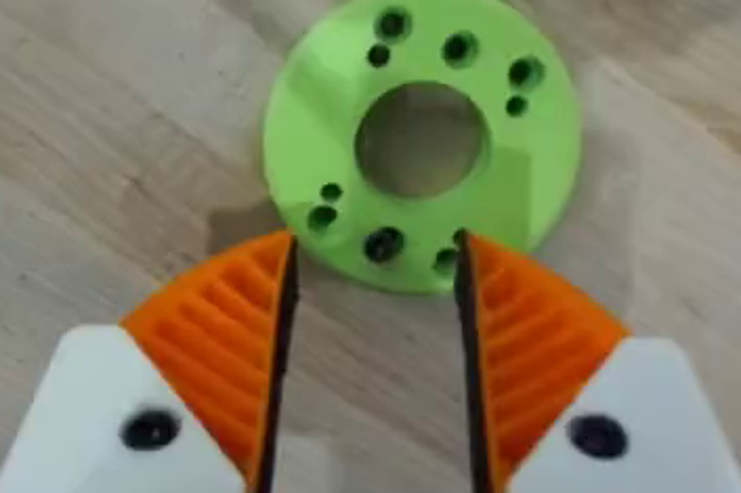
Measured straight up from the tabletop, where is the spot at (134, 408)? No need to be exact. Its height is 13 cm.
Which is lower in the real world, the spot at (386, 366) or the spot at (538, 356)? It's the spot at (386, 366).
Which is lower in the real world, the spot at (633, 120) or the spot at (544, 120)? It's the spot at (633, 120).
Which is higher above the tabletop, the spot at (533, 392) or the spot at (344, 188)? It's the spot at (533, 392).
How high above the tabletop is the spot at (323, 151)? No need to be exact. Its height is 2 cm.
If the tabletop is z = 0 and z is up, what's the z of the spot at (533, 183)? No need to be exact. It's 2 cm up.
